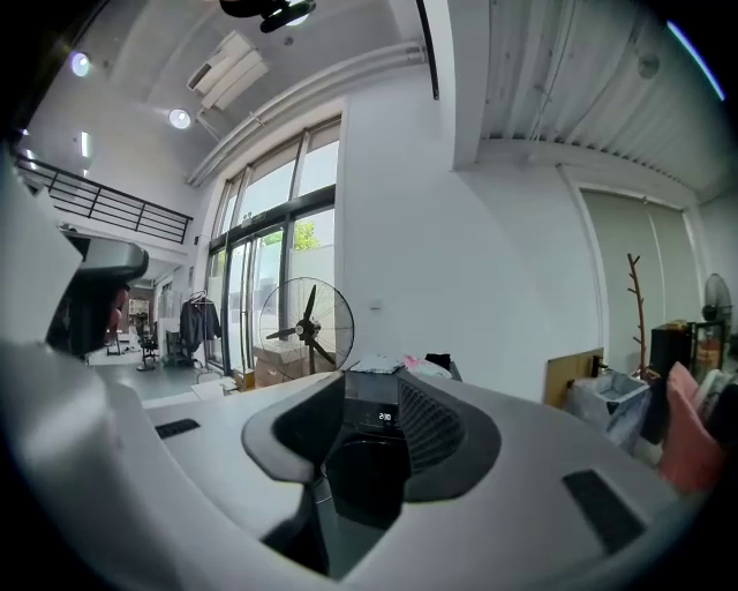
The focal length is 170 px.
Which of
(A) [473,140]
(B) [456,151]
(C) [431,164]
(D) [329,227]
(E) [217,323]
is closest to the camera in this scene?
(A) [473,140]

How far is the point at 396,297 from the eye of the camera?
1.54m

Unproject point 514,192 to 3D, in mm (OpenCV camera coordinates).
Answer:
(1368, -936, 1241)

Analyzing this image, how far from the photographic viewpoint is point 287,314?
2291mm

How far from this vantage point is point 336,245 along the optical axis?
5.804 ft

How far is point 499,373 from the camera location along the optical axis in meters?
1.19

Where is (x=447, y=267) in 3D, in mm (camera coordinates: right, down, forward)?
(662, -202, 1413)

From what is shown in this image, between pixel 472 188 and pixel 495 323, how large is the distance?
4.098 ft

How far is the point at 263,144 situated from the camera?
289.4 centimetres

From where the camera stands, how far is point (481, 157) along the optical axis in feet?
4.33

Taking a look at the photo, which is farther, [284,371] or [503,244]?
[284,371]

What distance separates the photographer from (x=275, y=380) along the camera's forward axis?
1.61m

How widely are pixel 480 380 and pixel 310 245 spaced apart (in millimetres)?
2501

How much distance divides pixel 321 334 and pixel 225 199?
4.88 metres

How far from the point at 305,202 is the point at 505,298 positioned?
2.74 metres

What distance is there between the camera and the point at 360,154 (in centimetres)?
180.4

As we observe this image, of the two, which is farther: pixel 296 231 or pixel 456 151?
pixel 296 231
